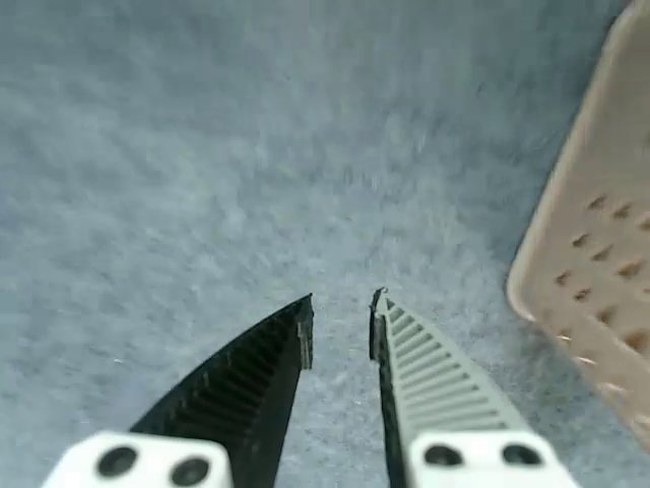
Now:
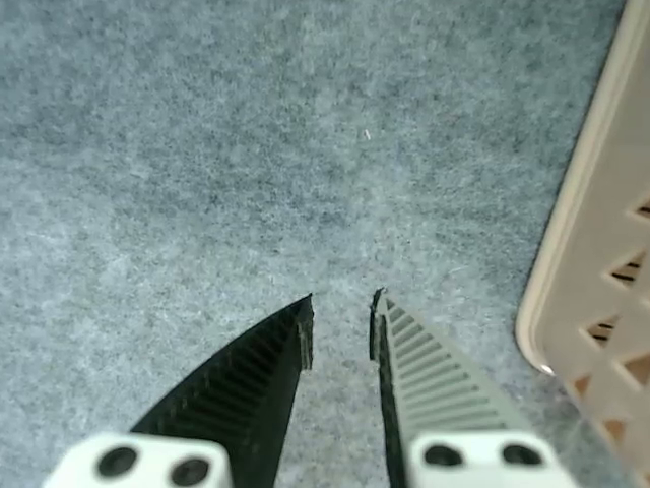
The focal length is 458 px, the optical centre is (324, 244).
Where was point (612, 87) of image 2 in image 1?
[583, 126]
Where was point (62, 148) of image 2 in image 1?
[209, 135]
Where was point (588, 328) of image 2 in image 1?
[554, 278]
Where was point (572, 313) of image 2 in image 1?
[545, 271]
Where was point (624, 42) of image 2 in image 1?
[593, 97]
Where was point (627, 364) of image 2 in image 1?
[574, 295]
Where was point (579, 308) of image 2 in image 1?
[549, 267]
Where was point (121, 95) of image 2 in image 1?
[256, 102]
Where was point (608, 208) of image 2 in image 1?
[573, 204]
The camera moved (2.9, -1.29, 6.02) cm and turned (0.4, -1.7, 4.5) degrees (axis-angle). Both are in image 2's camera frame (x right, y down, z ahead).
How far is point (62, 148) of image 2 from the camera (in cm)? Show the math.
Same point in image 1: (209, 135)
Lens distortion: small
Without the rotation = (209, 135) rotated by (-0.4, 1.7, -4.5) degrees = (216, 148)
Disparity in x = 216 − 62 = 154 px
Pixels from centre = 216 − 324 = -108 px
Depth = (focal length × move right − pixels from centre × move ahead) ÷ disparity = (458 × 2.9 − (-108) × 6.02) ÷ 154 = (1328.2 − (-650.16)) ÷ 154 = 1978.36 ÷ 154 = 12.8 cm
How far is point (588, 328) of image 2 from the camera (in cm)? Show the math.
Same point in image 1: (554, 278)
Lens distortion: small
Without the rotation = (554, 278) rotated by (-0.4, 1.7, -4.5) degrees = (573, 263)
Disparity in y = 263 − 328 = -65 px
Pixels from centre = 263 − 244 = 19 px
Depth = (focal length × move down − pixels from centre × move ahead) ÷ disparity = (458 × (-1.29) − 19 × 6.02) ÷ (-65) = (-590.82 − 114.38) ÷ (-65) = -705.2 ÷ (-65) = 10.8 cm
